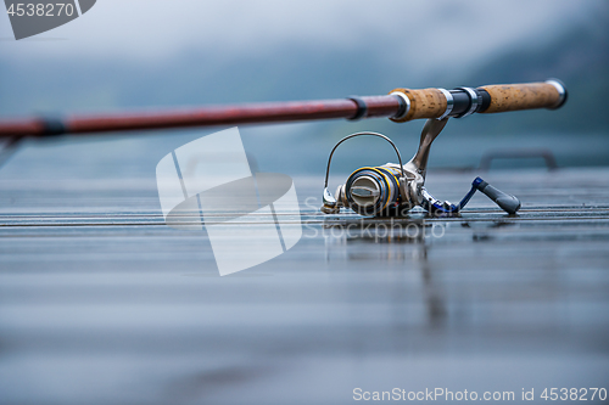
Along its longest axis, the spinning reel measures 14.1 cm.
